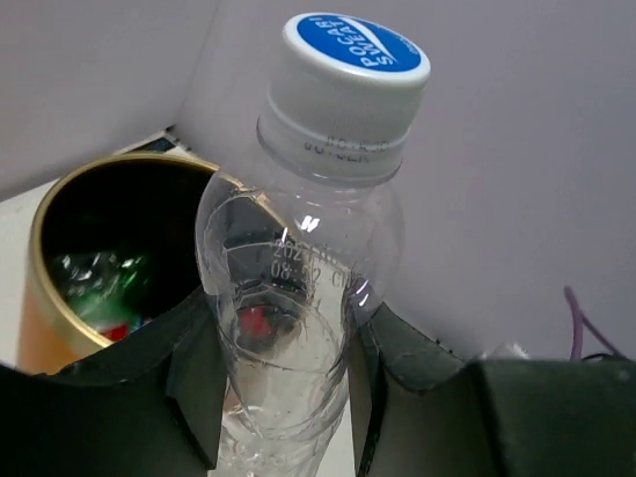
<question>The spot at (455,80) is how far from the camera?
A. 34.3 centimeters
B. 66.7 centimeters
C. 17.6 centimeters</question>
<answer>B</answer>
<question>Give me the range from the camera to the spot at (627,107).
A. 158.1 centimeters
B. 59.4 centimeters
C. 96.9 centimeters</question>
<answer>B</answer>
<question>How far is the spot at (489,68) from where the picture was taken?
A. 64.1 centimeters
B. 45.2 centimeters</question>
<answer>A</answer>
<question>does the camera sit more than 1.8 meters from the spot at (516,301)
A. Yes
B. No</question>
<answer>B</answer>
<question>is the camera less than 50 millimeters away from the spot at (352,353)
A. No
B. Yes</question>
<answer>A</answer>
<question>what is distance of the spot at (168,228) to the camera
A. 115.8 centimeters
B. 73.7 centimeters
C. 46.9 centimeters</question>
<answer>C</answer>
